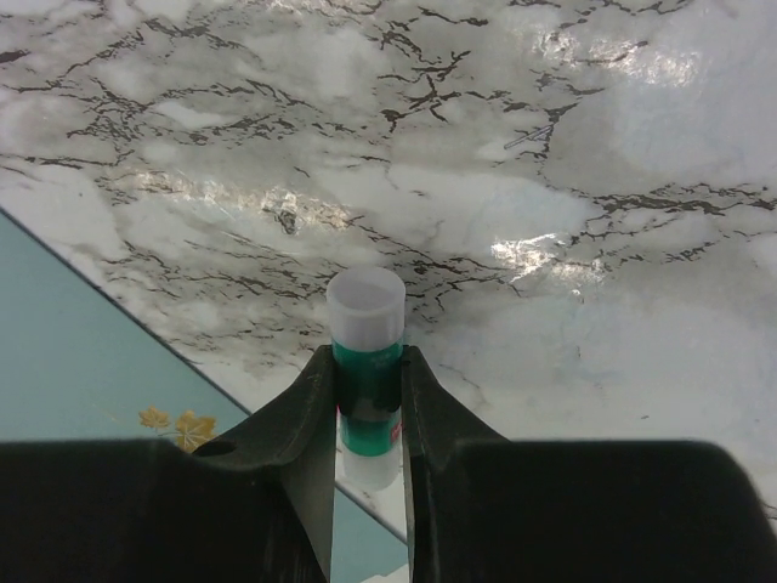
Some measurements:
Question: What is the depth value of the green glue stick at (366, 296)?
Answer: The camera is 0.115 meters from the green glue stick at (366, 296).

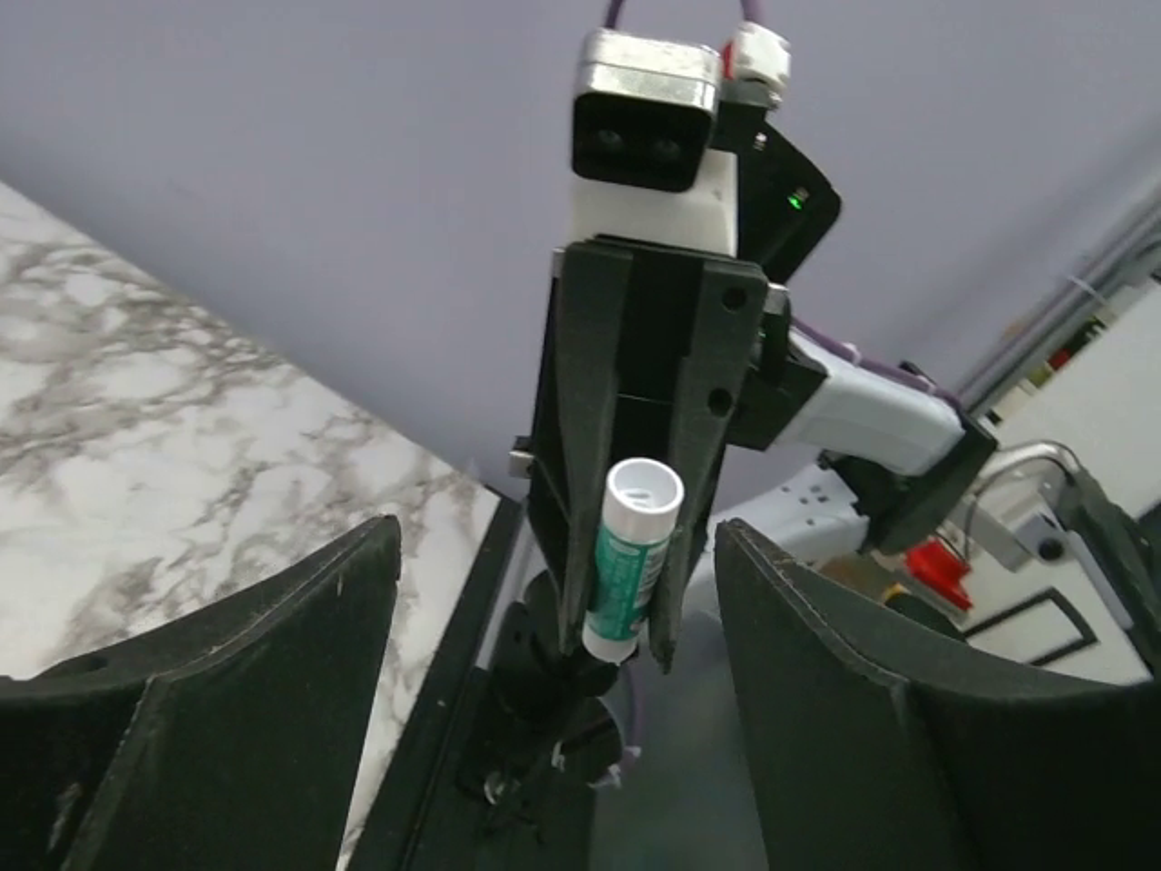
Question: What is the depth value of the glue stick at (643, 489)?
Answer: The camera is 0.184 meters from the glue stick at (643, 489).

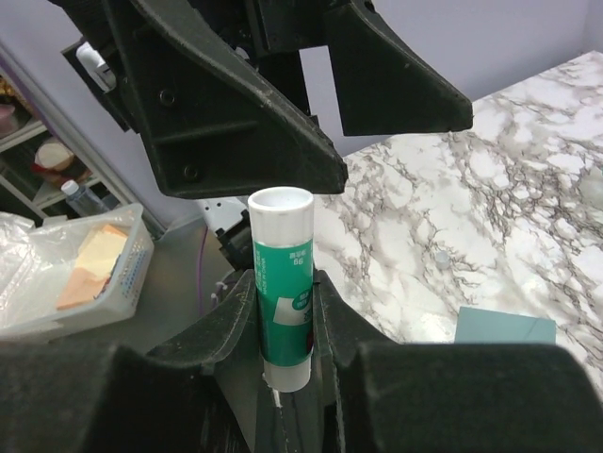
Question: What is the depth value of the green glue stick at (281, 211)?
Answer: The camera is 0.105 meters from the green glue stick at (281, 211).

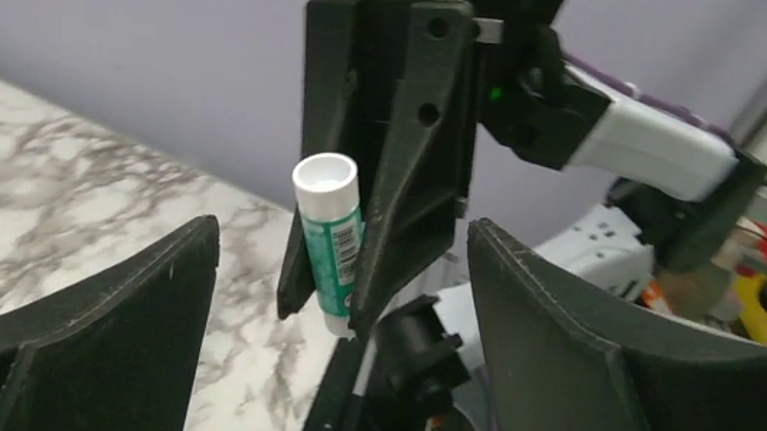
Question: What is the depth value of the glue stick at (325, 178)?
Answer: The camera is 0.179 meters from the glue stick at (325, 178).

